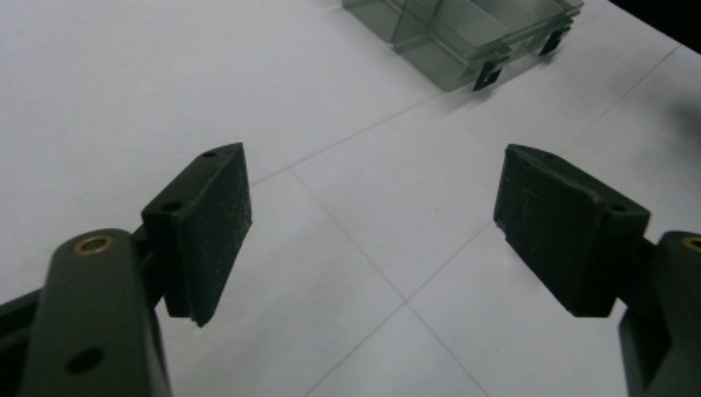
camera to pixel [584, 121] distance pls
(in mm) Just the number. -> 300
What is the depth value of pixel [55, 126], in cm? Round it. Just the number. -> 17
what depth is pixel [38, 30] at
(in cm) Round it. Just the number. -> 20
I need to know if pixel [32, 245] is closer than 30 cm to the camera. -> yes
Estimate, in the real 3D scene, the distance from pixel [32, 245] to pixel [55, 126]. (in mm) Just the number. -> 65
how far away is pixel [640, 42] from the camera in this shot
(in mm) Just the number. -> 434
